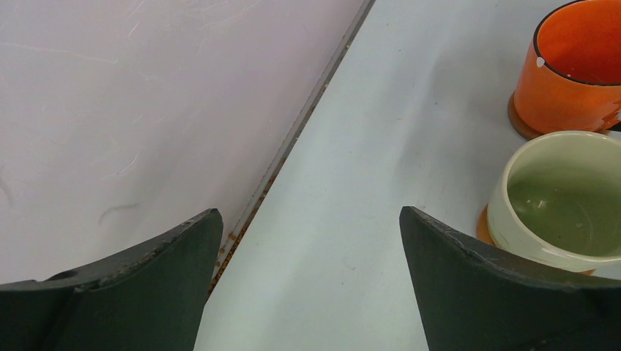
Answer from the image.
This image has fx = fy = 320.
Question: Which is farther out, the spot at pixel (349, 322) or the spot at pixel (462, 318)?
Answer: the spot at pixel (349, 322)

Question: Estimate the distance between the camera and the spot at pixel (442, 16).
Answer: 415 mm

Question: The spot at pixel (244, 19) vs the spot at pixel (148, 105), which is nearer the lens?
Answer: the spot at pixel (148, 105)

